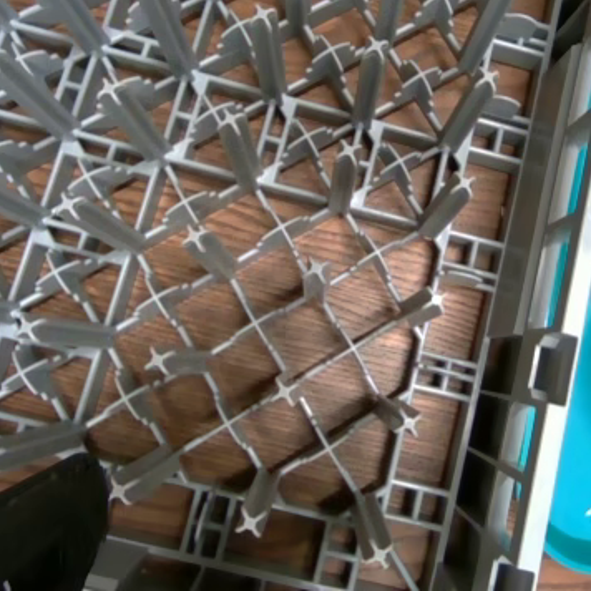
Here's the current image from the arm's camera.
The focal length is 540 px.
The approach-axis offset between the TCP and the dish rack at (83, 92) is 0.247 meters.
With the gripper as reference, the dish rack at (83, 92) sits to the left.
